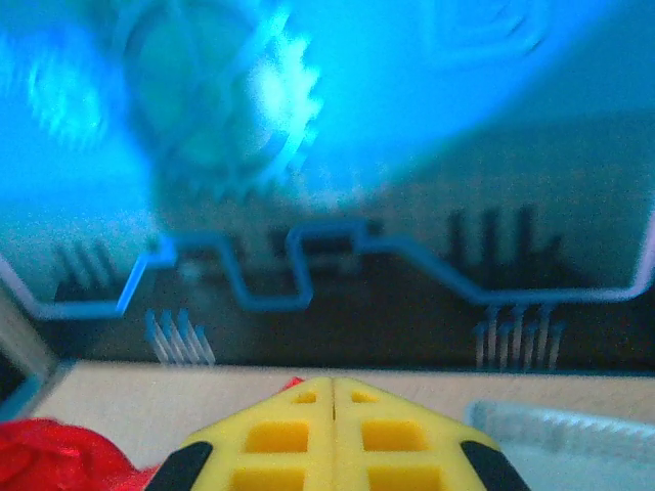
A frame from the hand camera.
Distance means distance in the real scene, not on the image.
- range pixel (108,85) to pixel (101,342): 0.551 meters.
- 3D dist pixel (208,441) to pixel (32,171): 0.728 meters.
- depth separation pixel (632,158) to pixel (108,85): 0.072 meters.
